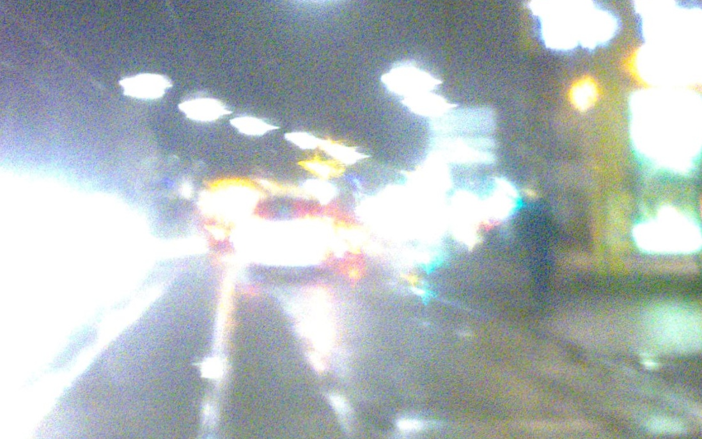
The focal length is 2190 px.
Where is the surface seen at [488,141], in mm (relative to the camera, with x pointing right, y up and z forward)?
(3813, 2159, 61143)

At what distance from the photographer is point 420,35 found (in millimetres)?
61120

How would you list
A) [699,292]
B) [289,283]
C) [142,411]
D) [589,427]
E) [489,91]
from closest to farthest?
1. [589,427]
2. [142,411]
3. [699,292]
4. [289,283]
5. [489,91]

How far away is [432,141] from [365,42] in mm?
3323

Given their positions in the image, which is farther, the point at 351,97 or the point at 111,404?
the point at 351,97

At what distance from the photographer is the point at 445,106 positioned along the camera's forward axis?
61460 mm

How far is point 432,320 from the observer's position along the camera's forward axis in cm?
6132

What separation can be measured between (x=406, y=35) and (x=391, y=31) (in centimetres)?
50

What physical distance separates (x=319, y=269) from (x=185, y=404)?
3211 cm

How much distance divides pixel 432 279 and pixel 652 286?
31.2 m

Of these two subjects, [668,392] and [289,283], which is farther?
[289,283]

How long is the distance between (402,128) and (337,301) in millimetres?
21335

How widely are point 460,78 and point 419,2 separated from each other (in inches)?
93.7

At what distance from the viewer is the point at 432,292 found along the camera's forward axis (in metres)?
61.1

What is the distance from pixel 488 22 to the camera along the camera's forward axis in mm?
60907

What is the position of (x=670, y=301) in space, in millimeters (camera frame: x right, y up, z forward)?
(5150, -1311, 35641)

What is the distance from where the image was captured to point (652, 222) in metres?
41.8

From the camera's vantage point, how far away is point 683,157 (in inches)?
1494

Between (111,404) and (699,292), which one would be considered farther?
(699,292)

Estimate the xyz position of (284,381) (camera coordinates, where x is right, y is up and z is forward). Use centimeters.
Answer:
(-61, -148, 2022)

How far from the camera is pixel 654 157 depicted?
38.0 metres

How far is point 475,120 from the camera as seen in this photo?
61300mm

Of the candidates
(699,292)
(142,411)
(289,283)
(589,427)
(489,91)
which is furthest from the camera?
(489,91)
